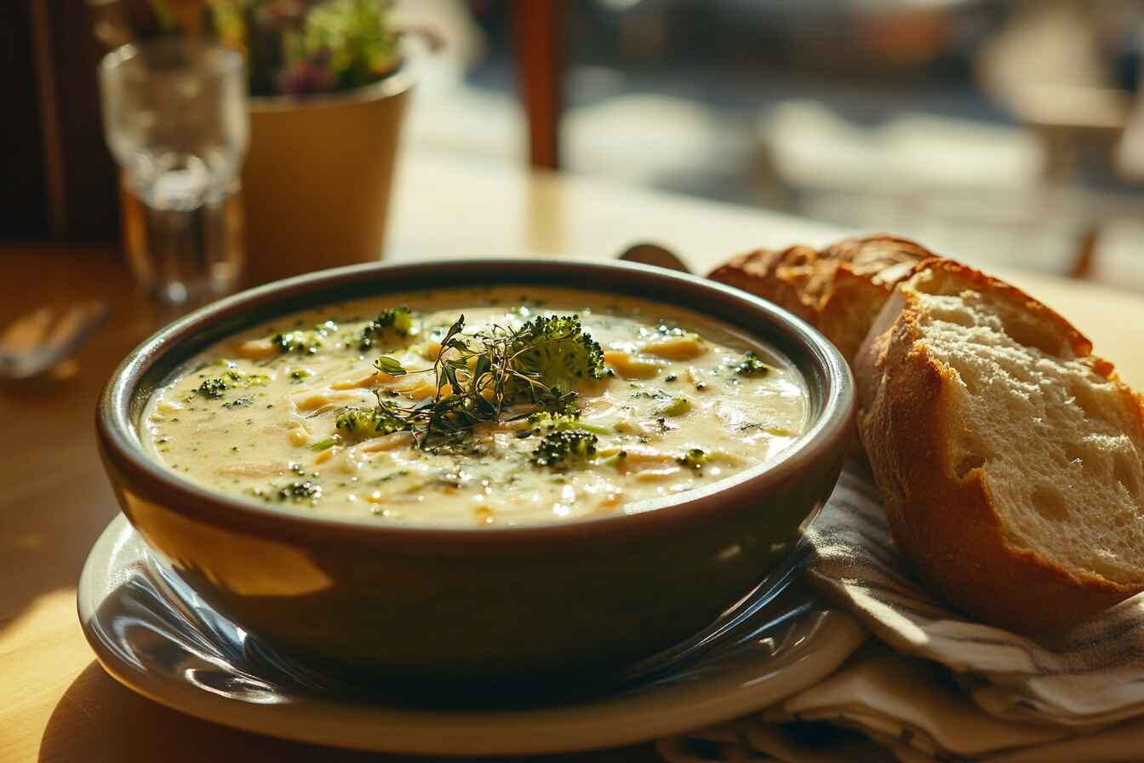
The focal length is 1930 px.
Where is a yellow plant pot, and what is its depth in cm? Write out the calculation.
Location: (320, 177)
Edges: (259, 283), (396, 72)
Size in pixels = sqrt((396 - 259)^2 + (283 - 72)^2) = 252 px
True size ≈ 8.6 cm
Distance from the camera = focal length * true size / size in pixels = 1930 * 8.6 / 252 = 65.9 cm
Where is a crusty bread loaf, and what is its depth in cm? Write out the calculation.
Location: (828, 283)
Edges: (712, 278), (934, 255)
Size in pixels = sqrt((934 - 712)^2 + (278 - 255)^2) = 223 px
True size ≈ 6.1 cm
Distance from the camera = focal length * true size / size in pixels = 1930 * 6.1 / 223 = 52.8 cm
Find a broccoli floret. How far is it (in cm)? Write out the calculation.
Location: (556, 352)
Edges: (512, 341), (603, 364)
Size in pixels = sqrt((603 - 512)^2 + (364 - 341)^2) = 94 px
True size ≈ 2.2 cm
Distance from the camera = focal length * true size / size in pixels = 1930 * 2.2 / 94 = 45.2 cm
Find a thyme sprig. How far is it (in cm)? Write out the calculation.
Location: (492, 379)
Edges: (373, 417), (597, 345)
Size in pixels = sqrt((597 - 373)^2 + (417 - 345)^2) = 235 px
True size ≈ 5.6 cm
Distance from the camera = focal length * true size / size in pixels = 1930 * 5.6 / 235 = 46.0 cm
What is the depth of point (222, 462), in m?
0.434
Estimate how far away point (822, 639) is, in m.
0.406
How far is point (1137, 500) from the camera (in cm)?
45.4
